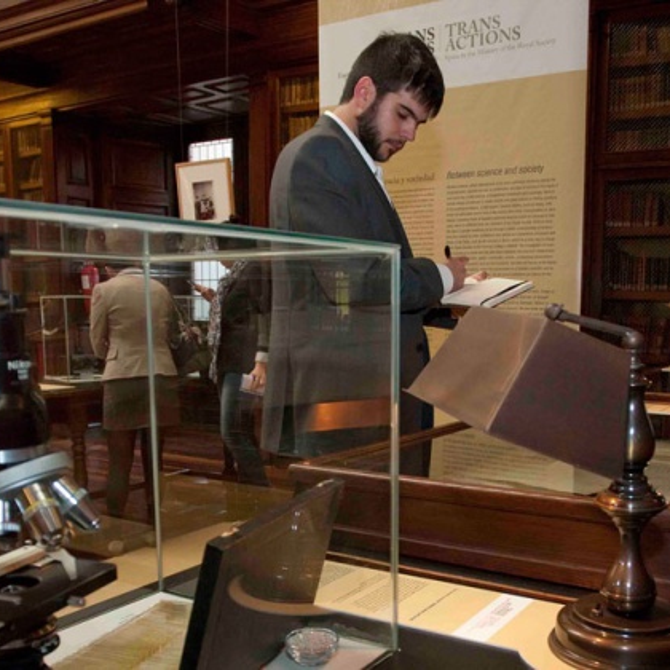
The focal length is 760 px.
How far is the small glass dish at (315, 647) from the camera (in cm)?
90.4
